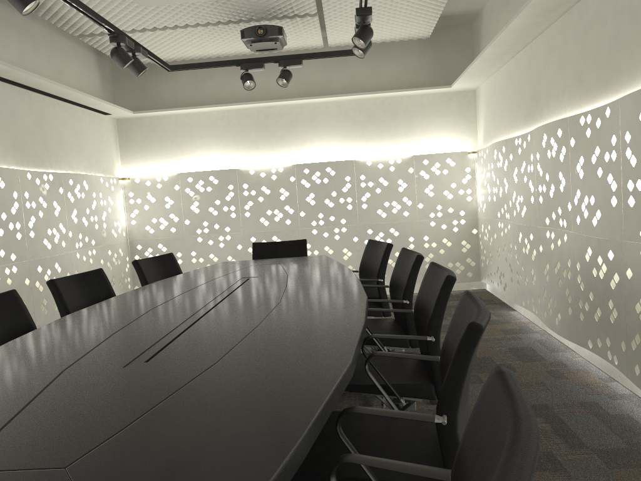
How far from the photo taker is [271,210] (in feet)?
18.5

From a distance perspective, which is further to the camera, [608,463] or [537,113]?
[537,113]

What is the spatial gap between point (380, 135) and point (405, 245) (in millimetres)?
1146

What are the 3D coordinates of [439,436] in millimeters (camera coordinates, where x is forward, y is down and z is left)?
(1271, 448, -273)

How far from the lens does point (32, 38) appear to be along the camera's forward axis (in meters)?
4.33

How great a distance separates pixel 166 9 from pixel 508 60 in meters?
2.62

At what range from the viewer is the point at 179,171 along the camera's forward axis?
5805 millimetres

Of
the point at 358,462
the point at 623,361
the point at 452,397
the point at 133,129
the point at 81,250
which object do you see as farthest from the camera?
the point at 133,129

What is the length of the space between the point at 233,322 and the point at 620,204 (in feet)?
6.16

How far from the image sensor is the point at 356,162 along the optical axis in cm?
556

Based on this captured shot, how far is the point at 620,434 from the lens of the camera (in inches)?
89.7

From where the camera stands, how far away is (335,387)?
1180mm

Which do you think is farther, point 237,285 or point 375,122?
point 375,122

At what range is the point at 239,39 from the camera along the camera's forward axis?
4.88 metres

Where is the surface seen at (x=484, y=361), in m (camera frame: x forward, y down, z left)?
(3.37, 0.73, -1.00)

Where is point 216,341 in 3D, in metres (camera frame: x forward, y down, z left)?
(1.64, 0.30, 0.31)

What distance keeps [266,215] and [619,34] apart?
367 centimetres

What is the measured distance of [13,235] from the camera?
12.6 ft

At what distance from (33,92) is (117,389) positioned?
3.79 meters

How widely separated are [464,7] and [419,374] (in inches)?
159

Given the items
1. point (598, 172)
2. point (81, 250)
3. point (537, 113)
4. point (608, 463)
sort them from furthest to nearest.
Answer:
point (81, 250) → point (537, 113) → point (598, 172) → point (608, 463)

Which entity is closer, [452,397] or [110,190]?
[452,397]

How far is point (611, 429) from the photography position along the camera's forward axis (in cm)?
233
